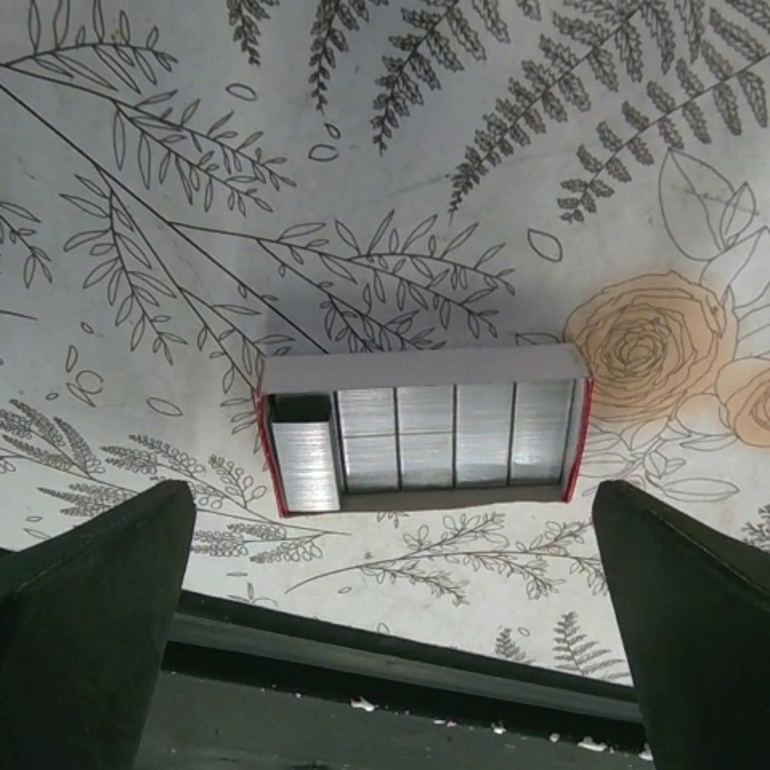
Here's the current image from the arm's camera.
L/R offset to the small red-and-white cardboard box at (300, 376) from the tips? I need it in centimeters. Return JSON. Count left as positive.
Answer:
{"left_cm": 2.0}
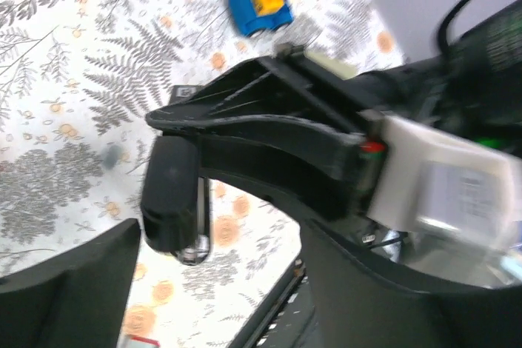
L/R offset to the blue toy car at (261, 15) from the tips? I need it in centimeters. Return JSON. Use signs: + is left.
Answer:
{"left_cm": -4.7}
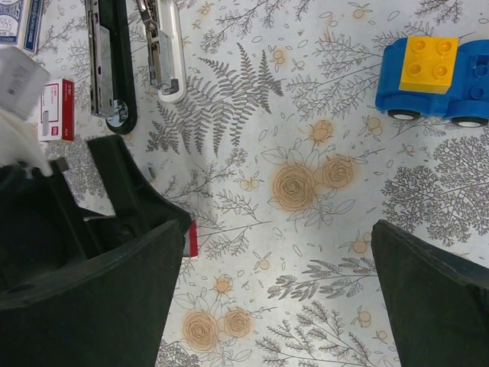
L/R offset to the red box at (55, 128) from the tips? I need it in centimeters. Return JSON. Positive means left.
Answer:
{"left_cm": 24.6}
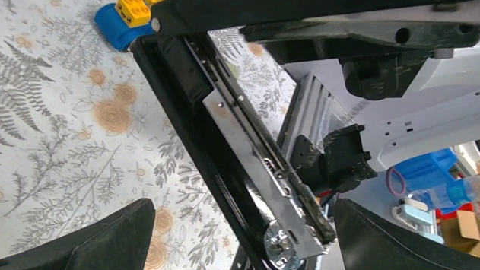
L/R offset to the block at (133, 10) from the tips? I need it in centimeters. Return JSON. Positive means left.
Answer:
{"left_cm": 14.6}
